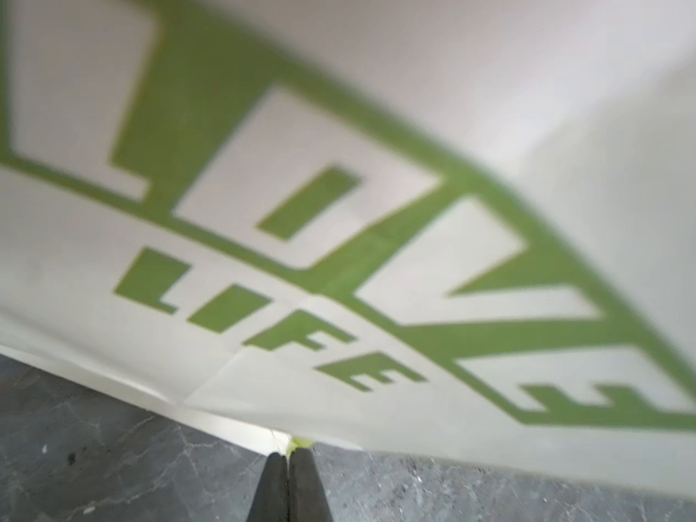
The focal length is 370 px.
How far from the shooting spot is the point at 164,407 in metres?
0.12

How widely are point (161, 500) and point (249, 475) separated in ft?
0.10

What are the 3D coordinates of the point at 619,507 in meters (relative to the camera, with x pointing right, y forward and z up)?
(0.153, 0.239, -0.134)

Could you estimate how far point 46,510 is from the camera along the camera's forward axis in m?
0.10

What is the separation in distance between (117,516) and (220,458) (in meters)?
0.04

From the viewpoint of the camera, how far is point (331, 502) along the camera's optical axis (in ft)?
0.48

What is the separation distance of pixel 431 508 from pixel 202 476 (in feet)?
0.34

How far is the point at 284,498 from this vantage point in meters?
0.07

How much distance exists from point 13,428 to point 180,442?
5.1 cm

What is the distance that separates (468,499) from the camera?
0.598 feet

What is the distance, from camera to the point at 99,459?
0.11m

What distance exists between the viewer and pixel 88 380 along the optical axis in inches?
4.30

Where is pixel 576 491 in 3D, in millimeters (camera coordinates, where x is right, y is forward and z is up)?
(123, 224, -119)

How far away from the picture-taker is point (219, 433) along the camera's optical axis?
0.425 feet

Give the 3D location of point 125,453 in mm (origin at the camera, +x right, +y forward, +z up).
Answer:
(-75, 112, -61)

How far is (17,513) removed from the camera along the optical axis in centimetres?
9.3
